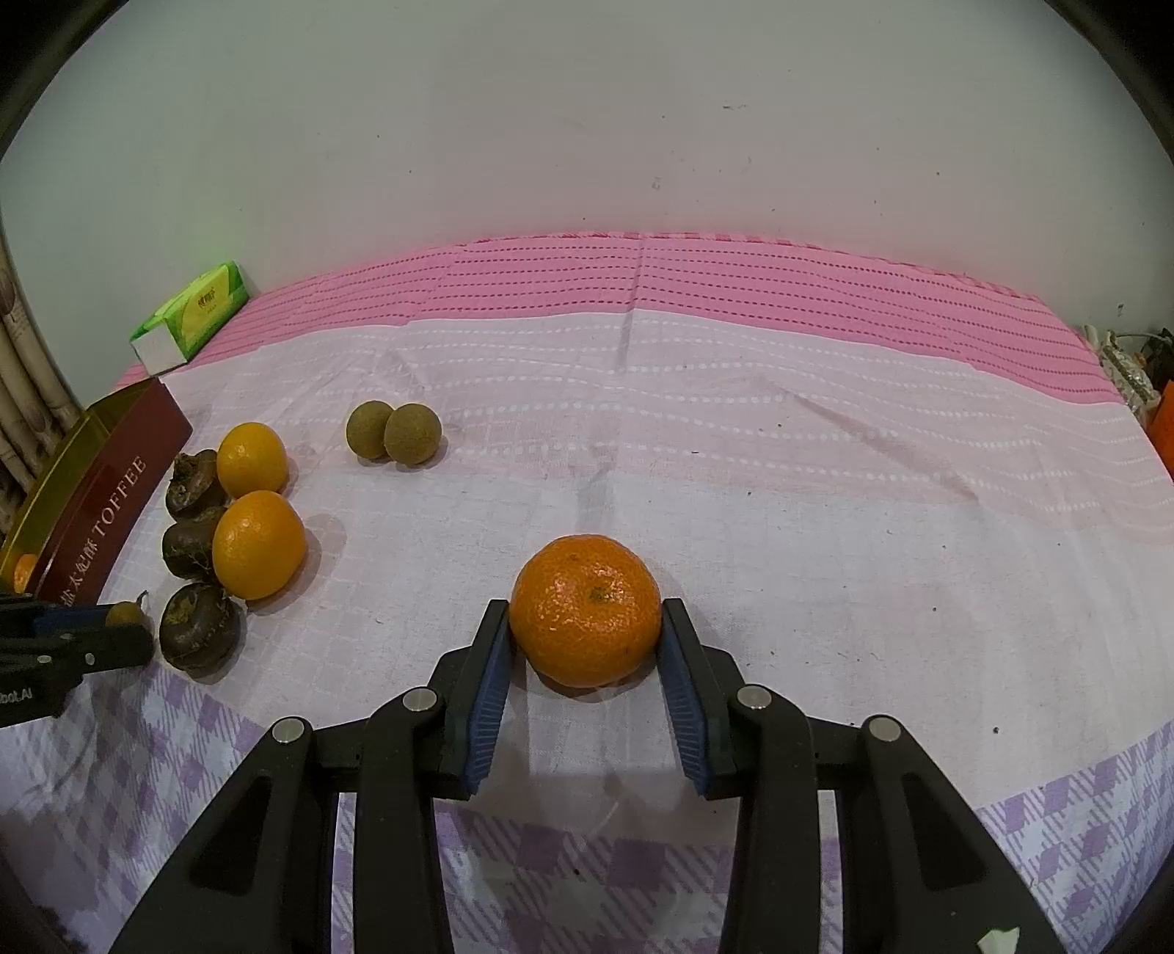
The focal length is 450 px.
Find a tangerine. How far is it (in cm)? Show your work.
Location: (585, 604)
Opposite edges: (544, 547), (628, 675)
Size in the image = sqrt((628 - 544)**2 + (675 - 547)**2) = 153 px
True size ~ 3.7 cm
Depth = focal length * true size / size in the image = 450 * 3.7 / 153 = 10.9 cm
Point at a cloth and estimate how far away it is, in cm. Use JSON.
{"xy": [894, 492], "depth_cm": 14.6}
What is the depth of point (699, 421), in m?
0.18
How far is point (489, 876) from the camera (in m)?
0.08
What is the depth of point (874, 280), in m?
0.27
